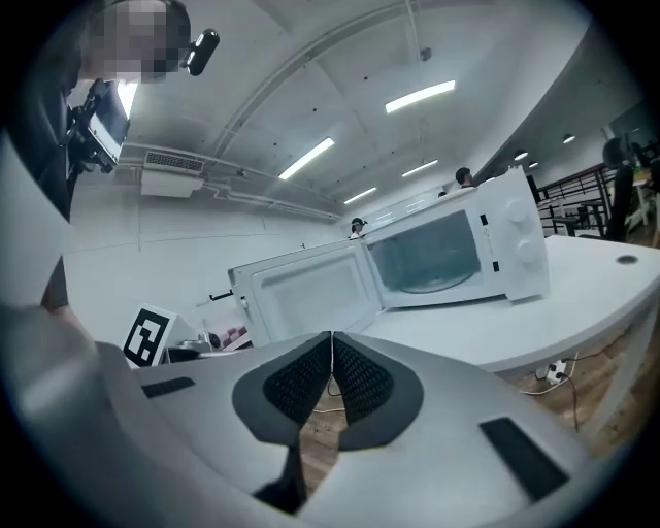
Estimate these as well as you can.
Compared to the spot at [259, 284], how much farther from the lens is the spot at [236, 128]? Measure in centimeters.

Depth difference is 145.8 cm.

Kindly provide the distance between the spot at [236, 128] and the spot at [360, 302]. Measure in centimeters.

It's about 294.8 cm.

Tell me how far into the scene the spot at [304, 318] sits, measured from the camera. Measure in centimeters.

That's 32.5 cm.

